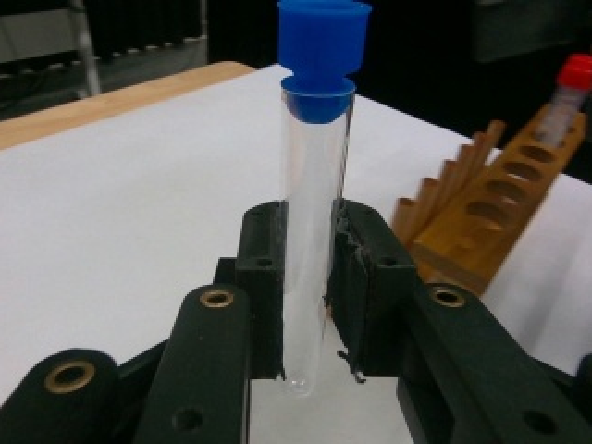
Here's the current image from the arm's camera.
1. depth of the point at <250, 191>
Roughly is fine. Use a full sentence.
The point at <250, 191> sits 0.34 metres from the camera.
2. i need the depth for the point at <58, 202>
Roughly is fine. Use a full sentence.
The range from the camera to the point at <58, 202> is 0.30 metres.
3. Report the depth value at the point at <23, 32>. Roughly is fine. Use a full sentence.
In this image, the depth of the point at <23, 32> is roughly 1.41 metres.
4. Estimate the camera's range to the point at <232, 111>. Roughly is fine. Use a full sentence.
The camera is separated from the point at <232, 111> by 0.45 metres.
5. From where this photo was taken, how far away is the point at <147, 43>? Roughly is fine. Use a full sentence.
Measured from the camera, the point at <147, 43> is 2.23 metres away.
6. Give me the range from the camera to the point at <54, 319>. Roughly is fine. Use a full sentence.
The range from the camera to the point at <54, 319> is 0.22 metres.
7. What distance is the point at <563, 228> from the camera at? Roughly is fine. Use a full sentence.
From the viewpoint of this photo, the point at <563, 228> is 0.35 metres away.
